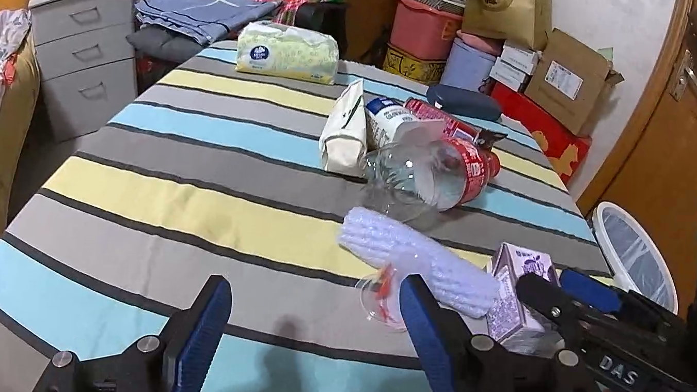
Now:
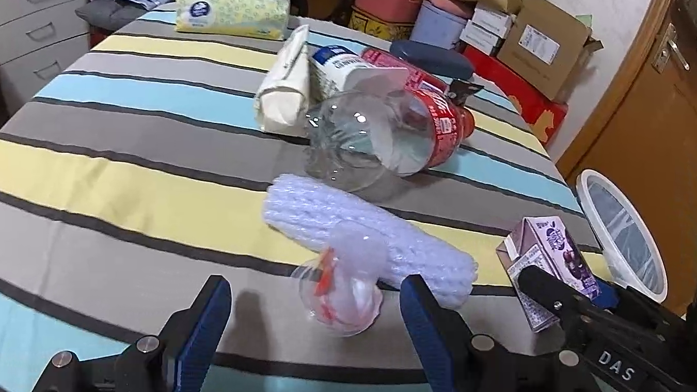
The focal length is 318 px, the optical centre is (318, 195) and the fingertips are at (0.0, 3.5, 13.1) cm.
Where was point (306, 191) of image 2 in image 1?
[373, 222]
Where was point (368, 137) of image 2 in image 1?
[414, 179]
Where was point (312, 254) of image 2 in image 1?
[373, 269]
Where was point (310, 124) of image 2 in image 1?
[368, 167]
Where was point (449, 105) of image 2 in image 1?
[478, 151]
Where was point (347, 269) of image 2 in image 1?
[400, 280]
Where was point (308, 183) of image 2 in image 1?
[374, 215]
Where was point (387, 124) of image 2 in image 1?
[429, 168]
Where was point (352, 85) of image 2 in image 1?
[400, 136]
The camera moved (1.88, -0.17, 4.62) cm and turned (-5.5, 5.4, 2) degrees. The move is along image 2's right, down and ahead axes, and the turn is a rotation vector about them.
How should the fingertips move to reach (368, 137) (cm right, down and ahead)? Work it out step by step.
In image 1: (414, 179)
Lens distortion: too large to triangulate
Depth by eye ~ 16.9 cm
Right of the camera = (x - centre x) * depth / focal length = (368 - 318) * 16.9 / 318 = 2.7 cm
Down from the camera = (y - centre y) * depth / focal length = (137 - 195) * 16.9 / 318 = -3.1 cm
Offset = (right, down, depth) - fingertips = (2.7, -3.1, 16.9) - (0.0, 3.5, 13.1) = (2.7, -6.6, 3.8) cm
Between the fingers? no
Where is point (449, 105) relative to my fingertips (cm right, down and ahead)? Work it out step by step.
In image 1: (478, 151)
Lens distortion: too large to triangulate
Depth by eye ~ 19.8 cm
Right of the camera ~ 9.0 cm
Down from the camera ~ -6.2 cm
Offset = (right, down, depth) - fingertips = (9.0, -6.2, 19.8) - (0.0, 3.5, 13.1) = (9.0, -9.7, 6.7) cm
Between the fingers? no
